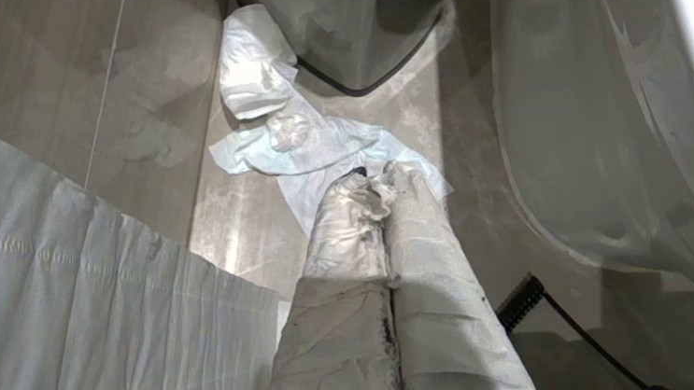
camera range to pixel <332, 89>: 74 centimetres
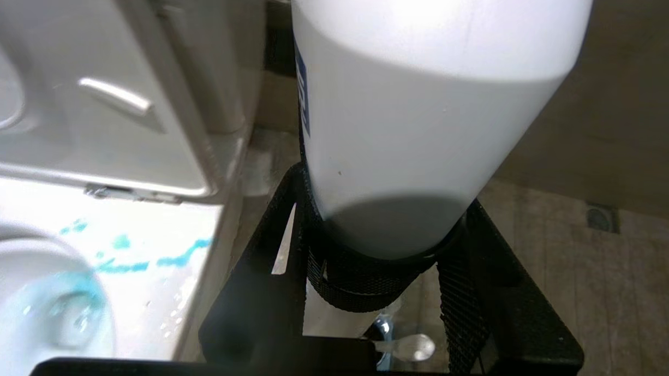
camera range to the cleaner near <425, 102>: 5 centimetres
